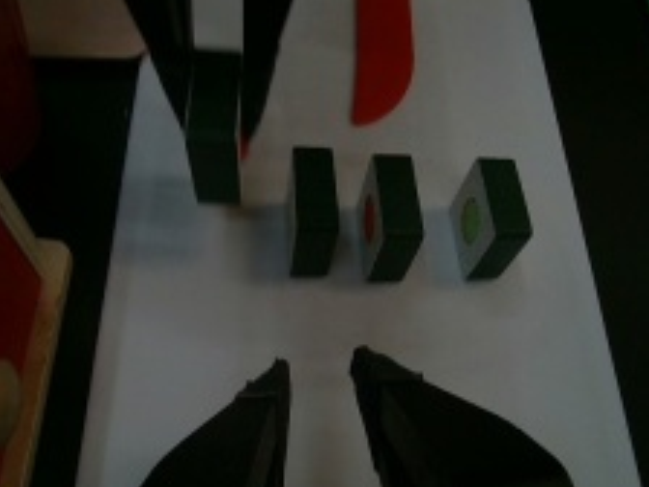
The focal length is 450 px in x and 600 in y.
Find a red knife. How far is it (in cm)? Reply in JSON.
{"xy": [383, 76], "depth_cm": 28.8}
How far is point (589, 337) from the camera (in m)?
0.250
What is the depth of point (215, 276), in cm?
23.3
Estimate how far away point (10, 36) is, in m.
0.207
